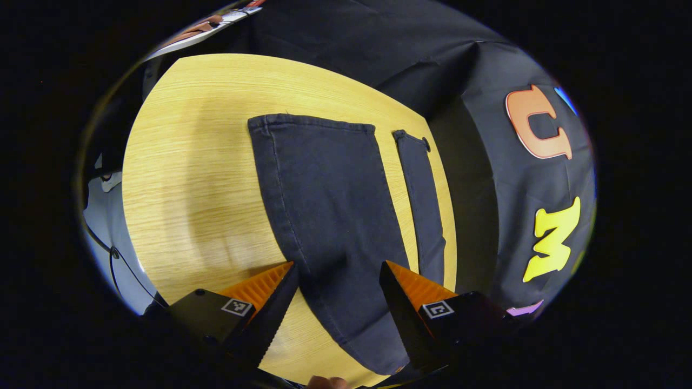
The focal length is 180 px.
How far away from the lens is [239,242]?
0.388 ft

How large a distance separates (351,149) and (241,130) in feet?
0.453

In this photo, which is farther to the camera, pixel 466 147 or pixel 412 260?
pixel 466 147

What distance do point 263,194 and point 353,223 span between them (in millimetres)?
107

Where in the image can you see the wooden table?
(189, 178)

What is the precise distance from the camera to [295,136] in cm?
16.5

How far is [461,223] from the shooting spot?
0.536 meters

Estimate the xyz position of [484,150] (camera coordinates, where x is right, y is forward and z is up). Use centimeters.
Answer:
(46.1, 41.0, 17.6)

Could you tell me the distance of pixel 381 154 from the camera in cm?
27.1

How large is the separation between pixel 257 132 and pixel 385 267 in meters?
0.183

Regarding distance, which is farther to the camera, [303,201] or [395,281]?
[303,201]

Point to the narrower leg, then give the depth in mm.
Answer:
(424, 210), 333 mm

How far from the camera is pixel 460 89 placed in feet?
1.291

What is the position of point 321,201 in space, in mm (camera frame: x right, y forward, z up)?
(-23, 174, -5)

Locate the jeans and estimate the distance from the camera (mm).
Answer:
[330, 216], 176 mm

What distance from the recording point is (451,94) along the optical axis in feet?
1.433

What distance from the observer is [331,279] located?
0.531 ft

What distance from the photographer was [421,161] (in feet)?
1.221

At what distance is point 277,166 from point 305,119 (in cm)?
7.7

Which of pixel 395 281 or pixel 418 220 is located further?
pixel 418 220
